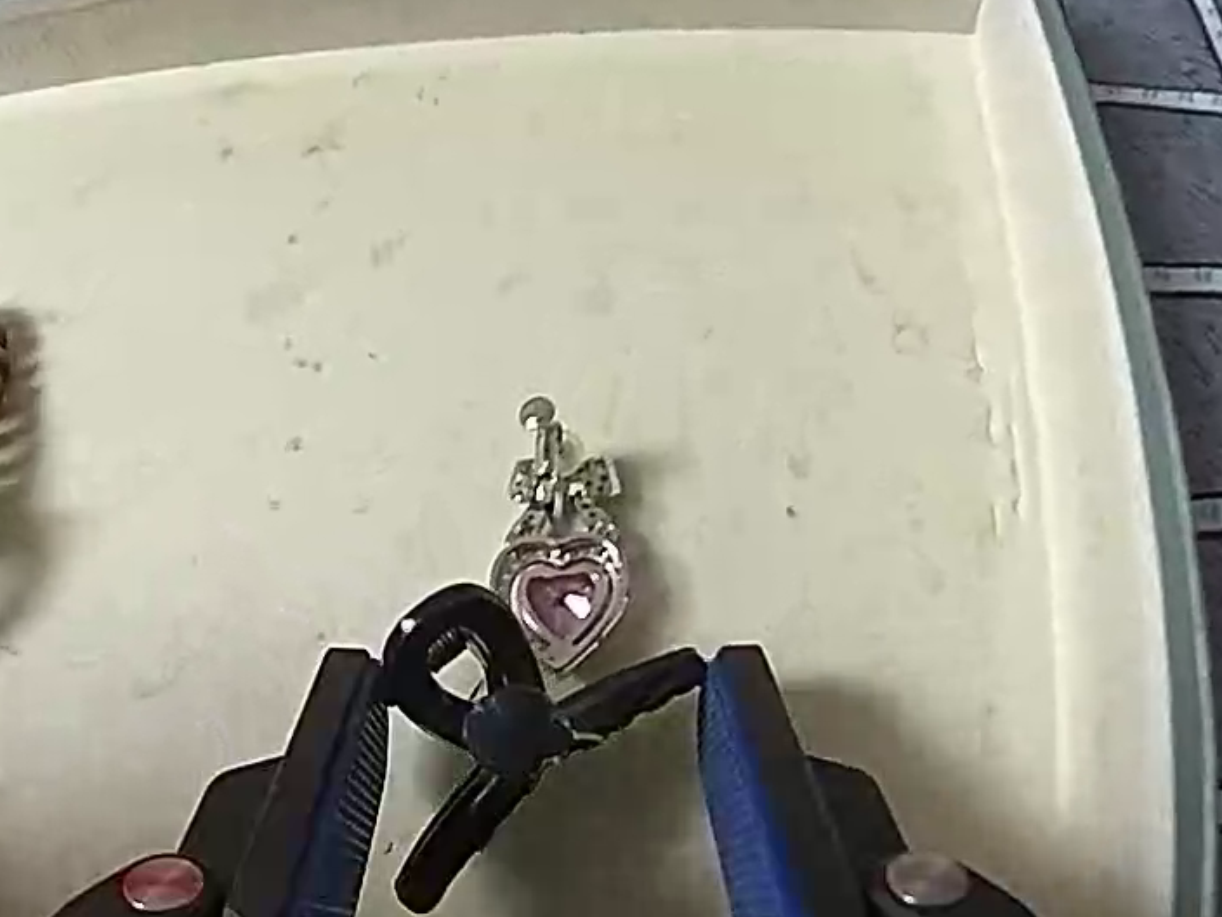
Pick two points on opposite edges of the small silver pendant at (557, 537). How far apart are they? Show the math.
Actual span ~ 1.5 cm
Opposite edges: (511, 529), (622, 549)
Span in the image = sqrt((622 - 511)**2 + (549 - 529)**2) = 113 px
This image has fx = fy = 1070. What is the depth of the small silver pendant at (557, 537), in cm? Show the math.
Depth = focal length * actual span / span in the image = 1070 * 1.5 / 113 = 14.2 cm
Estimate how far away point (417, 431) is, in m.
0.161
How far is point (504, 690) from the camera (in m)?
0.118
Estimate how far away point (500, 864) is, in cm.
12.7
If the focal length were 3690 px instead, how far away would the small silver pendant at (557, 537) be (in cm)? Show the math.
Depth = focal length * actual span / span in the image = 3690 * 1.5 / 113 = 49.0 cm
